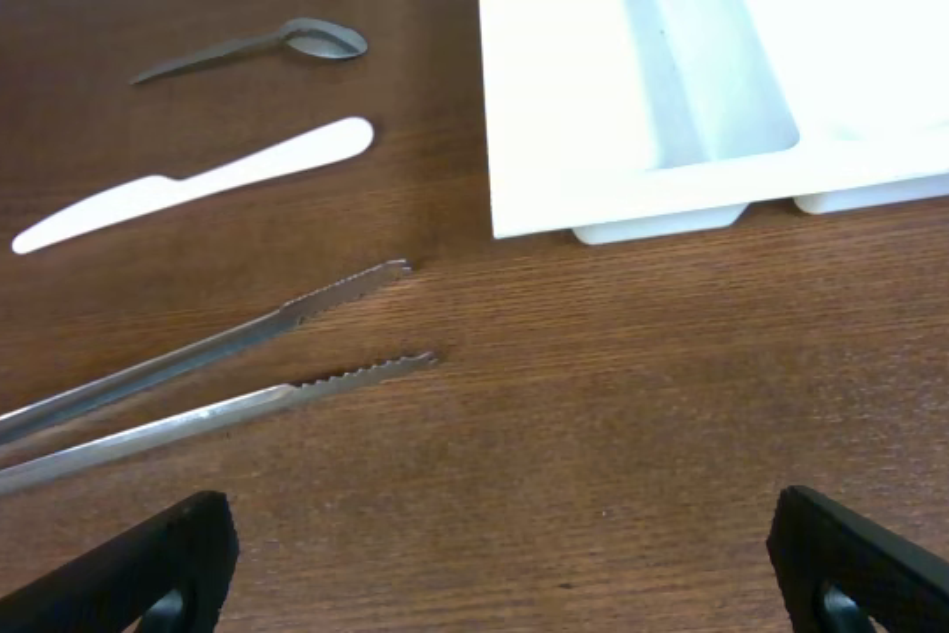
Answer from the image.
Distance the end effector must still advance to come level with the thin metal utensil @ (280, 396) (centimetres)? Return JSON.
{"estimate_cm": 10}

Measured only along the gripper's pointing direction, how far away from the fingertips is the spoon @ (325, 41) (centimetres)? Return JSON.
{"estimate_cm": 25}

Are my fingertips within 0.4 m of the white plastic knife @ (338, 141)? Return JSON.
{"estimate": true}

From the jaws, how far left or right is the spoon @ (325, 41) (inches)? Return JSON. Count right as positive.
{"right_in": -4}

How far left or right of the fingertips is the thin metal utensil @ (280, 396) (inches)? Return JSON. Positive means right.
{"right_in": -3}

